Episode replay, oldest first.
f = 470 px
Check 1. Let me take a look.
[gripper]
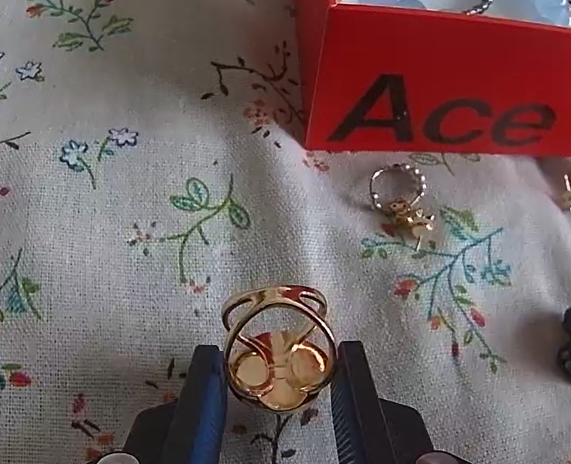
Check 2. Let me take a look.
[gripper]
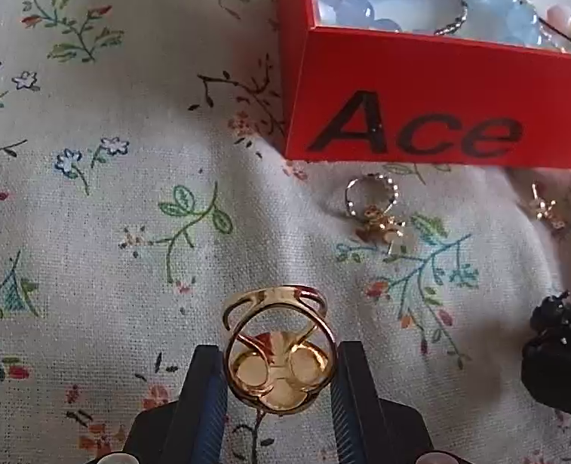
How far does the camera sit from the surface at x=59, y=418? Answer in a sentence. The z-distance from the camera to the surface at x=59, y=418 is 12.6 cm.
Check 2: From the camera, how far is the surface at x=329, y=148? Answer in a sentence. The surface at x=329, y=148 lies at roughly 18.0 cm from the camera.
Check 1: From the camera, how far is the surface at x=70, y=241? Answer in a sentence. The camera is separated from the surface at x=70, y=241 by 13.9 cm.
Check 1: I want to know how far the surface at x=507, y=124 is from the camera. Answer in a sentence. Measured from the camera, the surface at x=507, y=124 is 16.4 cm away.
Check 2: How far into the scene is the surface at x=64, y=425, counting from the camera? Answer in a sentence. Along the camera's viewing axis, the surface at x=64, y=425 is 12.5 cm out.
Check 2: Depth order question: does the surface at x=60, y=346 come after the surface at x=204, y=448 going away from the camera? Yes.
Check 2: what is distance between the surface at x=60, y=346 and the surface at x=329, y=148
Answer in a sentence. The 3D distance between the surface at x=60, y=346 and the surface at x=329, y=148 comes to 10.3 cm.
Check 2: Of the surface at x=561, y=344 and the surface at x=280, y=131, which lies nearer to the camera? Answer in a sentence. The surface at x=561, y=344 and the surface at x=280, y=131 differ in depth, and the closer of them is the surface at x=561, y=344.
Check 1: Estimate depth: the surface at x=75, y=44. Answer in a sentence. The surface at x=75, y=44 has a depth from the camera of 17.4 cm.
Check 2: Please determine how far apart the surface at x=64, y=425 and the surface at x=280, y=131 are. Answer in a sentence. The straight-line distance between the surface at x=64, y=425 and the surface at x=280, y=131 is 11.3 cm.
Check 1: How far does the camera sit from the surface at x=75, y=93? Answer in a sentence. From the lens, the surface at x=75, y=93 is about 16.3 cm away.
